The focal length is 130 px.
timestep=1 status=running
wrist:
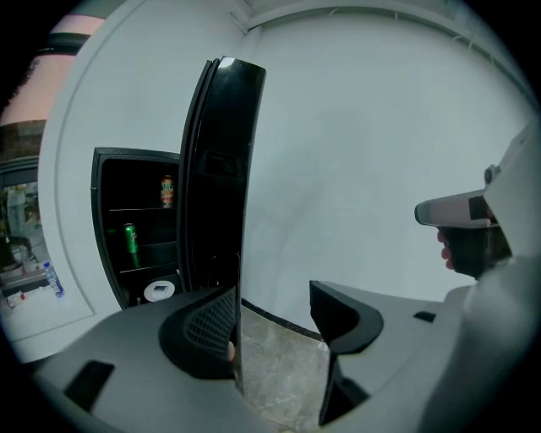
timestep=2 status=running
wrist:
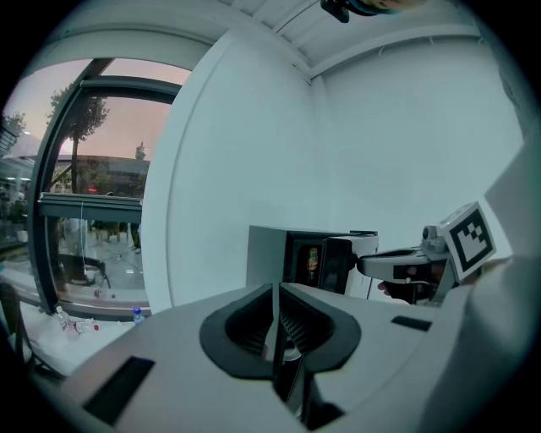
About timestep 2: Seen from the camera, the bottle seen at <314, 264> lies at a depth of 51.3 cm.
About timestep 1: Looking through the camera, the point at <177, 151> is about 60.5 cm away.
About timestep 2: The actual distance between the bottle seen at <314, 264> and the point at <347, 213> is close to 50.0 cm.
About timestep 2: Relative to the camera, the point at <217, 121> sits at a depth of 49.8 cm.
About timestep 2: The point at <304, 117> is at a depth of 89.1 cm.
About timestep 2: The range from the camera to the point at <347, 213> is 80.0 cm.
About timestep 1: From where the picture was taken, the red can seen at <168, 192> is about 42.9 cm away.
